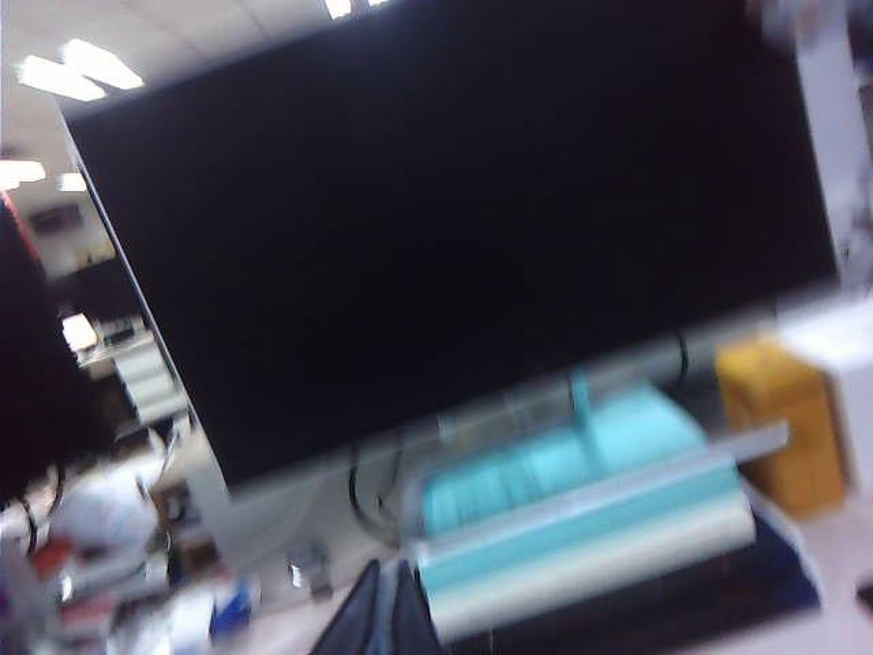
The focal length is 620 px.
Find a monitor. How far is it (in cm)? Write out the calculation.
Position in the image: (449, 232)
Opposite edges: (147, 303), (797, 79)
Size in the image = sqrt((797 - 147)^2 + (303 - 79)^2) = 688 px
Actual size ≈ 51.7 cm
Depth = focal length * actual size / size in the image = 620 * 51.7 / 688 = 46.6 cm
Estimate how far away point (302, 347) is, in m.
0.488
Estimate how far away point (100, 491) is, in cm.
80.8
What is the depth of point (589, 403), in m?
0.636
